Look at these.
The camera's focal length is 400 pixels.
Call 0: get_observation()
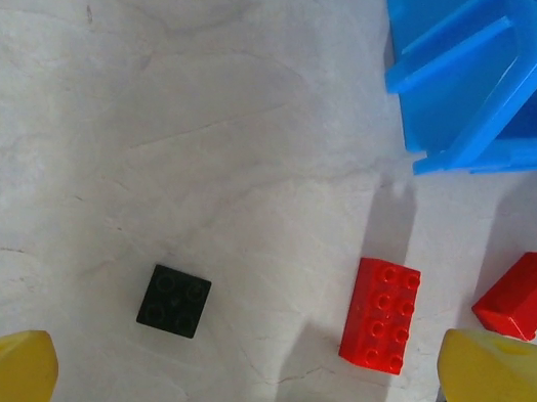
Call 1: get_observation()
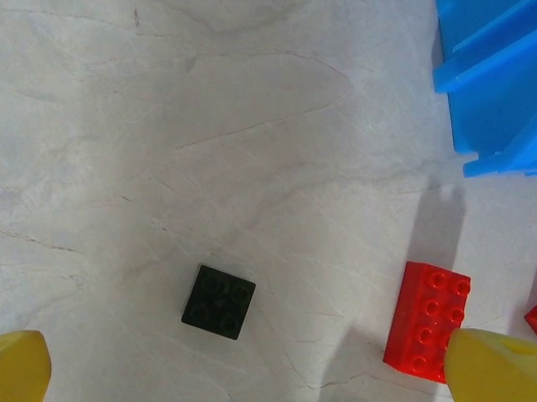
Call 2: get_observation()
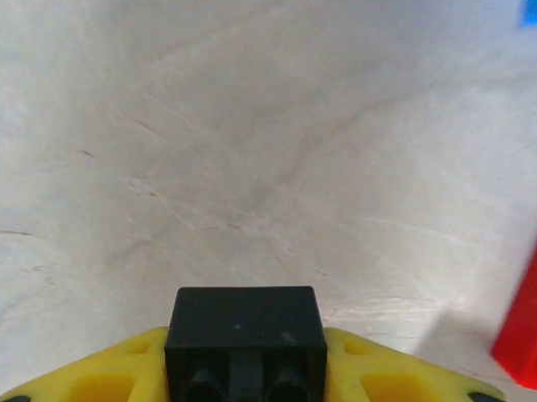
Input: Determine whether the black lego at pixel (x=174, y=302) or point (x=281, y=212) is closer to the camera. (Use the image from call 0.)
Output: The black lego at pixel (x=174, y=302)
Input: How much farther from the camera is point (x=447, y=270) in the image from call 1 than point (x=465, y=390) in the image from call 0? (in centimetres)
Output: 15.2 cm
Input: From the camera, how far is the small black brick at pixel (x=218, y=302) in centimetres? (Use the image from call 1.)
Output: 21.1 cm
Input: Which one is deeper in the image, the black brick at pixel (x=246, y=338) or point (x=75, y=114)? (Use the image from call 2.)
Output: Point (x=75, y=114)
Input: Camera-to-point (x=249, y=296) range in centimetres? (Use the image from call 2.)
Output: 8.6 cm
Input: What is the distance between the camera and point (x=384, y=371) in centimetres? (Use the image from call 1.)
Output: 24.6 cm
